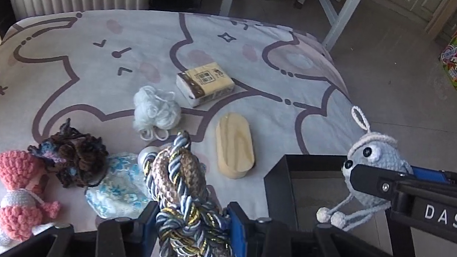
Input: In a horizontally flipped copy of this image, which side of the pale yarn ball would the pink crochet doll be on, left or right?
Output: Right
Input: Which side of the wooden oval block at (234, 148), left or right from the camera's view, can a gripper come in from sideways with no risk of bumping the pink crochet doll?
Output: Right
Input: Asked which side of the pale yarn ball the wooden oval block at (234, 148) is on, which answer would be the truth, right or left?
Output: Right
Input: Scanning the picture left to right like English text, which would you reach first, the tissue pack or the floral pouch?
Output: The floral pouch
